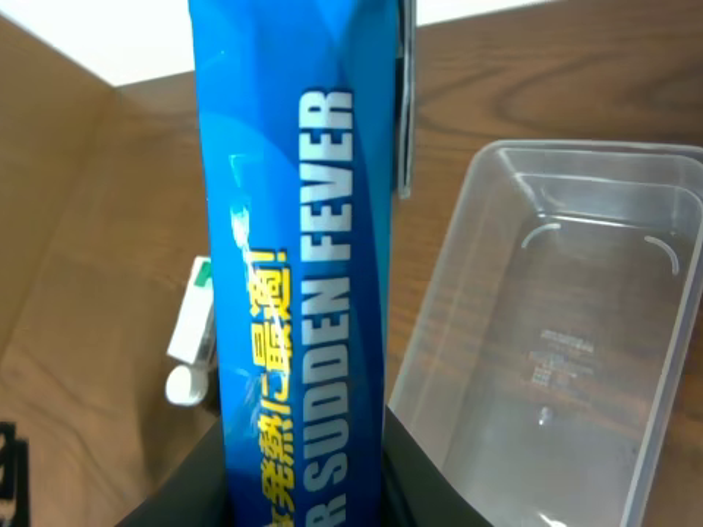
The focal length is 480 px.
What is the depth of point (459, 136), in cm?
44.2
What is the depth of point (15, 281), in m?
0.916
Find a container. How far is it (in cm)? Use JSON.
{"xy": [533, 395], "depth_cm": 33.9}
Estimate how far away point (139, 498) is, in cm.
55.5
